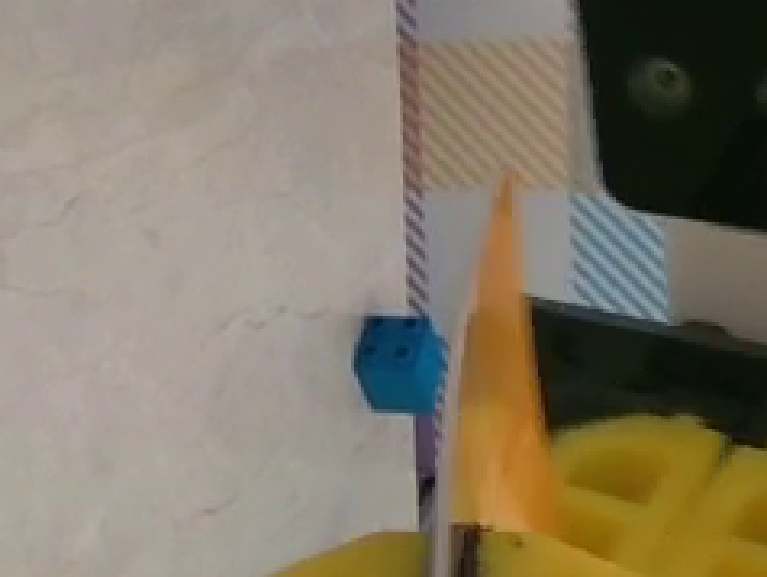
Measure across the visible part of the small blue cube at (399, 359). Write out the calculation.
True size ≈ 4.6 cm
Edge pixels: (399, 317), (399, 410)
Size in the image = 410 - 317 = 93 px
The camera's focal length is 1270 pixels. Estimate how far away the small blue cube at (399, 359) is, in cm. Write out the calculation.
Depth = focal length · true size / size in the image = 1270 · 4.6 / 93 = 62.8 cm
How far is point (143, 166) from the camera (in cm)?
41.9
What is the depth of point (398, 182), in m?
0.666
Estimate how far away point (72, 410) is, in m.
0.379
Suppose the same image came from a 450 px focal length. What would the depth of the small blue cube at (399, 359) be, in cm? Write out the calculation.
Depth = focal length · true size / size in the image = 450 · 4.6 / 93 = 22.3 cm
